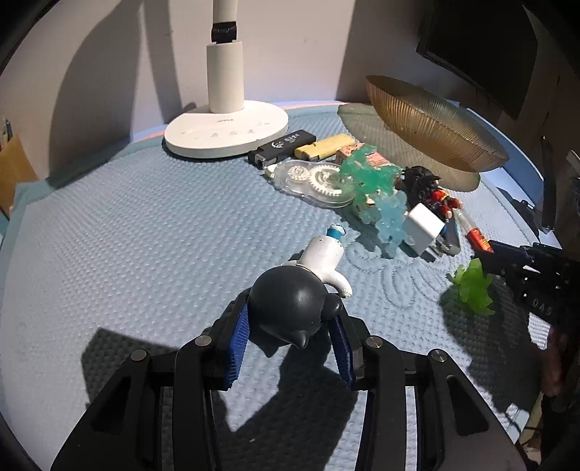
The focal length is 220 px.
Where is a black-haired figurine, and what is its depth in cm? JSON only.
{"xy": [290, 301], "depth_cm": 9.5}
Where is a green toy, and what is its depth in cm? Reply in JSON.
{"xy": [472, 283], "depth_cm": 12.5}
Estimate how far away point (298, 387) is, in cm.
10.0
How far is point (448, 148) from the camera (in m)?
0.193
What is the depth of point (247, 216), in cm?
16.6
